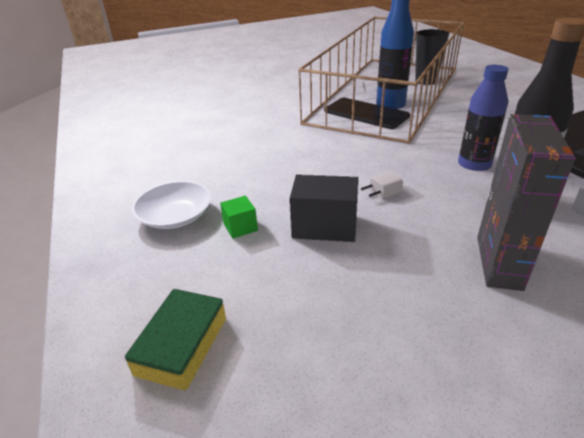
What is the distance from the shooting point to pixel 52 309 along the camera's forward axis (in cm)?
47.9

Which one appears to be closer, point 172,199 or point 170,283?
point 170,283

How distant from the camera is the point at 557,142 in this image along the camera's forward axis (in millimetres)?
396

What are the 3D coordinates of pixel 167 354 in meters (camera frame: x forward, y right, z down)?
(0.390, -0.110, 0.120)

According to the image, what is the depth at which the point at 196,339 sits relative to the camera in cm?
40.1

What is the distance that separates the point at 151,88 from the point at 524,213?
87.4cm

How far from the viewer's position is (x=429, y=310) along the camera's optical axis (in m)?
0.456

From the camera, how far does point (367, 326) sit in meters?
0.443

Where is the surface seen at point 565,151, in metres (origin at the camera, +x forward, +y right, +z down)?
(0.382, 0.237, -0.058)

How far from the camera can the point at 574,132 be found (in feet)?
2.408

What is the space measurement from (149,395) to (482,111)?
55.0cm

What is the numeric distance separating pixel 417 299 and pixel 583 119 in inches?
21.56

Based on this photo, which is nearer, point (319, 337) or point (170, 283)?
point (319, 337)

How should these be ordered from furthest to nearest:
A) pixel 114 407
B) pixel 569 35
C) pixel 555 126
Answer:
pixel 569 35 > pixel 555 126 > pixel 114 407

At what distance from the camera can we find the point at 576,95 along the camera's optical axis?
890mm

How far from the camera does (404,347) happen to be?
0.421m

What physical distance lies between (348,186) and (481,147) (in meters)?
0.247
